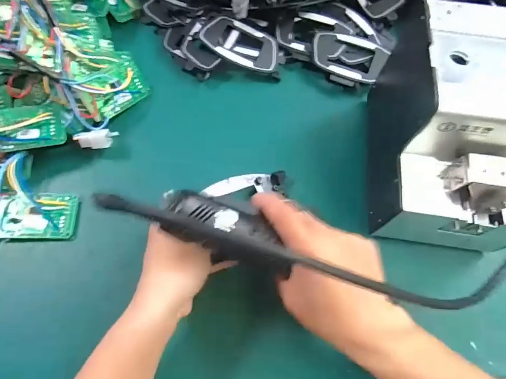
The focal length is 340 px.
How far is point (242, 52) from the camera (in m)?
0.432
